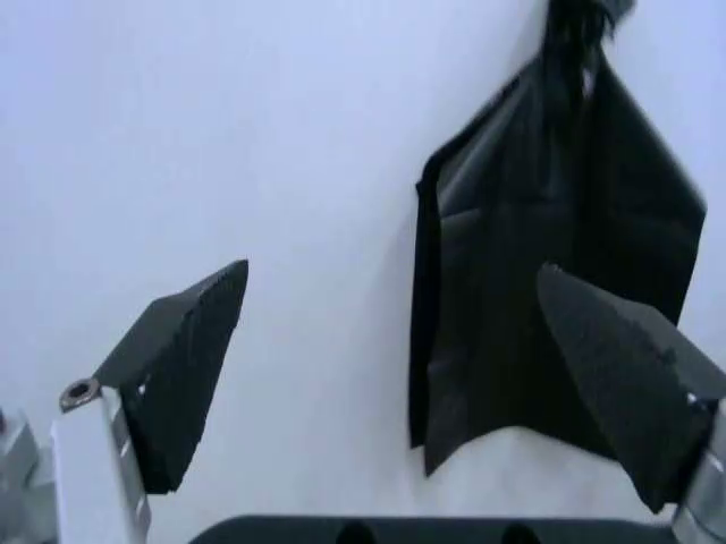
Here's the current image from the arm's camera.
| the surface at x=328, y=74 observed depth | 36.5 centimeters |
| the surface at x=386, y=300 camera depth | 43.7 centimeters |
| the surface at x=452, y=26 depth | 36.8 centimeters |
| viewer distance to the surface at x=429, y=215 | 41.2 centimeters |
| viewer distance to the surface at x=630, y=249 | 40.4 centimeters |
